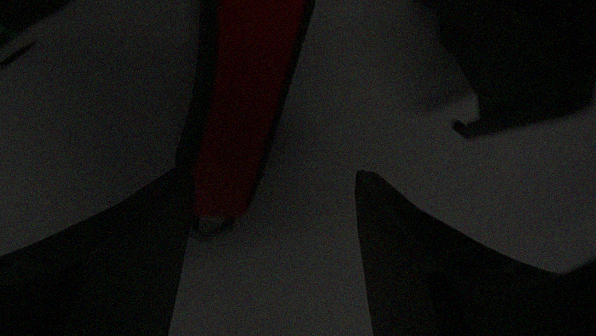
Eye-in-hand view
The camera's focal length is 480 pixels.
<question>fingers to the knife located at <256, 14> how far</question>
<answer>5 cm.</answer>
